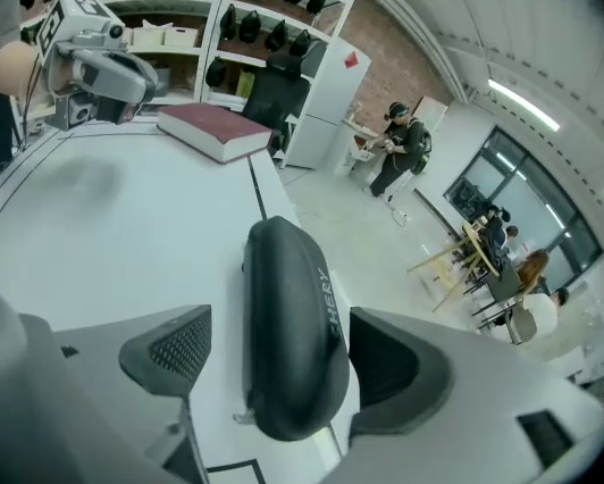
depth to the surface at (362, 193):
8.1ft.
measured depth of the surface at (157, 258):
0.4ft.
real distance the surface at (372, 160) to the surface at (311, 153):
3.6ft.
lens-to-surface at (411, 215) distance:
9.3ft.
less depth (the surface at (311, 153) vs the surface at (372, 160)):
The surface at (311, 153).
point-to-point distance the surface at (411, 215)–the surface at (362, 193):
3.7ft.
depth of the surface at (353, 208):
6.8ft.
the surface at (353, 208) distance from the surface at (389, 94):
7.2ft.
